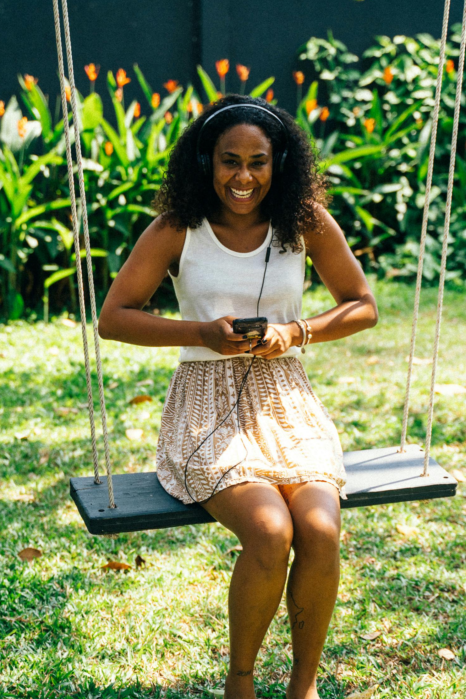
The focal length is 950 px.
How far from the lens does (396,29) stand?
8023 millimetres

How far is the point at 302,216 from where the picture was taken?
2635 mm

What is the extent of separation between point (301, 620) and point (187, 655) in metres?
0.54

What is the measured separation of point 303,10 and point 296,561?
636 cm

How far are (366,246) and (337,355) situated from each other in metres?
2.03

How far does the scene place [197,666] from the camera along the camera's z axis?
104 inches

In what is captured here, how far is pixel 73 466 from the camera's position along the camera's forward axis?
3.96 m

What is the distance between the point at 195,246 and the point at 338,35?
584cm

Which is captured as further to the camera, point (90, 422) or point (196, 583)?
point (196, 583)

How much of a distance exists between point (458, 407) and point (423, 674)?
2.21 m

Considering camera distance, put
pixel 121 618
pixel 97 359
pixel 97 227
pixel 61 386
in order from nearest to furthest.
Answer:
pixel 97 359 < pixel 121 618 < pixel 61 386 < pixel 97 227

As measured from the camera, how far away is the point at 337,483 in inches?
97.0

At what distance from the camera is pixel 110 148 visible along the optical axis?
6.24m

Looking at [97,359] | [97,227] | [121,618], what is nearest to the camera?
[97,359]

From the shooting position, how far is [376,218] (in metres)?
7.49

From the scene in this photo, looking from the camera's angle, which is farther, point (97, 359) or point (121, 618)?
point (121, 618)

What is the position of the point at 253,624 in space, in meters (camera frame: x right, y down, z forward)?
(0.05, 0.65, 2.24)

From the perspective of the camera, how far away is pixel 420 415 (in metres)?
4.65

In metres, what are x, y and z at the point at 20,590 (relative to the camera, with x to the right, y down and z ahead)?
(-0.67, 0.76, 2.98)

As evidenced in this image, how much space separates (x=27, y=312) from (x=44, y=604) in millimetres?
3583

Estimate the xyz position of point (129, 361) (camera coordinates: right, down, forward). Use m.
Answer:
(-0.58, 0.07, 5.38)

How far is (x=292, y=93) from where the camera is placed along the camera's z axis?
7.89 meters

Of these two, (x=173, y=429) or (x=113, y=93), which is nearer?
(x=173, y=429)
